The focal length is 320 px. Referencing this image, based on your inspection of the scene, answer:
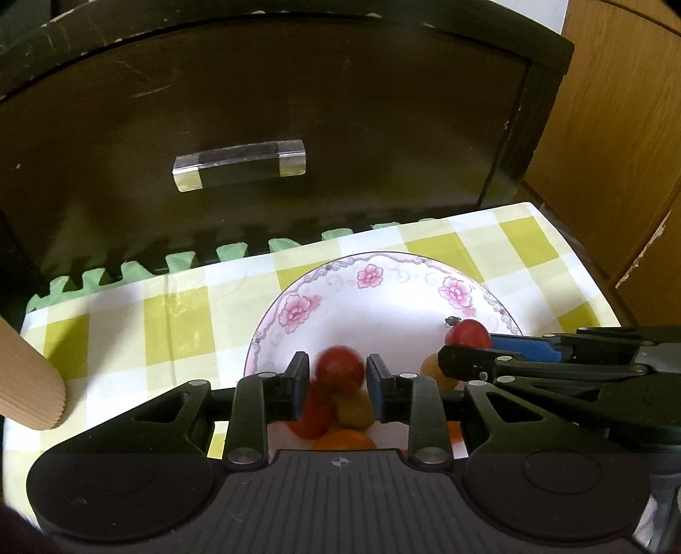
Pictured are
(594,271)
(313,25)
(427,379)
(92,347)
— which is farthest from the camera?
(594,271)

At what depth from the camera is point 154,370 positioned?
7.65 inches

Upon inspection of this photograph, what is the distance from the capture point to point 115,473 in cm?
4.6

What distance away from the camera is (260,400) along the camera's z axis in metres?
0.09

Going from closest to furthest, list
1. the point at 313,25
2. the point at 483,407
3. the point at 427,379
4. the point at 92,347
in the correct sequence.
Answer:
the point at 483,407 < the point at 427,379 < the point at 313,25 < the point at 92,347

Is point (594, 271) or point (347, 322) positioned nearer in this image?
point (347, 322)

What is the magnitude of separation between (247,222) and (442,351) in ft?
0.60

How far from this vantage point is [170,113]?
6.38 inches

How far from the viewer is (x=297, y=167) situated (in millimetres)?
206

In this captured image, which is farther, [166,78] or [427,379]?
[166,78]

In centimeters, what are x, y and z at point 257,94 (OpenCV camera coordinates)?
(-5.2, -12.4, 17.2)

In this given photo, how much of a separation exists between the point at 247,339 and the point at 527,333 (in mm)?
225

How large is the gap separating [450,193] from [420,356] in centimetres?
16.3

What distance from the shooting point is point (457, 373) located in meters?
0.16

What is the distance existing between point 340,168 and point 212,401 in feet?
0.65

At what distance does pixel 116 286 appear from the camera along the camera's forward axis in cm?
22.7

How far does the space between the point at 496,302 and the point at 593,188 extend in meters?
0.64

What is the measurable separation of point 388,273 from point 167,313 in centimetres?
17.1

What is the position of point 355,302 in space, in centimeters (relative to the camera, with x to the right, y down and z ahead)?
(1.1, 1.0, 22.6)

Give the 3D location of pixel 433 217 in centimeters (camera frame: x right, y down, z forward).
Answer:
(9.5, -7.2, 30.6)

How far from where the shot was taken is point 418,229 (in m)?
0.28

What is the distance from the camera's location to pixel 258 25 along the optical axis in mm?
134

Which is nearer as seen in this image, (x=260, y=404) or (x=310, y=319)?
(x=260, y=404)
